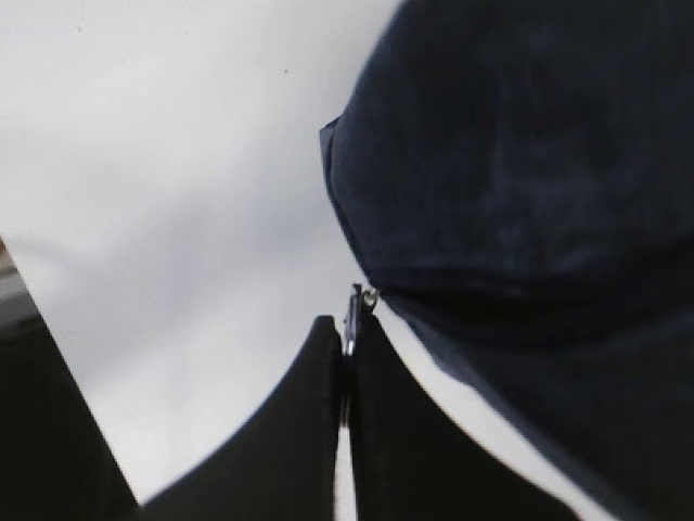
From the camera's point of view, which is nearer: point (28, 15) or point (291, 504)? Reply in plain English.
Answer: I'd say point (291, 504).
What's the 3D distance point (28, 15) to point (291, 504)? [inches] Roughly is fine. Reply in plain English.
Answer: Just about 12 in.
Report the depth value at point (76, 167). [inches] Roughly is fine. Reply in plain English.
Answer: Its depth is about 11 in.
